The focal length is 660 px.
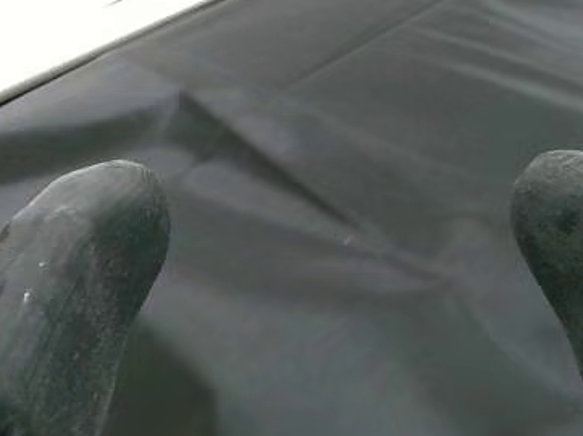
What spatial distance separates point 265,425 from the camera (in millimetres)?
181

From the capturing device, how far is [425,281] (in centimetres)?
20.4

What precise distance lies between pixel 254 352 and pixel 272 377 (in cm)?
1.1

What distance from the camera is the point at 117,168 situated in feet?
0.31

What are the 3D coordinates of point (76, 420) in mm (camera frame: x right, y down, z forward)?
(-23, 21, 71)

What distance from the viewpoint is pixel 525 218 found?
0.329ft

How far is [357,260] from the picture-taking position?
8.62 inches

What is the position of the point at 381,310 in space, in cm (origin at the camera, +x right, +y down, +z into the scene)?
(2.7, 2.7, 20.0)

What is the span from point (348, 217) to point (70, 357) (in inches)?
6.78

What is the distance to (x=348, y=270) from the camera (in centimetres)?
21.7

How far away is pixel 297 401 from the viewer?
0.603 ft

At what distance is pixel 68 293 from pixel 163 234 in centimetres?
3.2

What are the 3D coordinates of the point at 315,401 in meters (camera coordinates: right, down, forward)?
(0.006, 0.049, 0.182)

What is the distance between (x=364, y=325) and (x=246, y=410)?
4.2 cm

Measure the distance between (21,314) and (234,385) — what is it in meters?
0.14

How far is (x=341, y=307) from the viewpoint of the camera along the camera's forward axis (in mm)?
205

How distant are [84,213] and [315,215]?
0.17 metres

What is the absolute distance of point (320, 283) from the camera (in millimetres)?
216
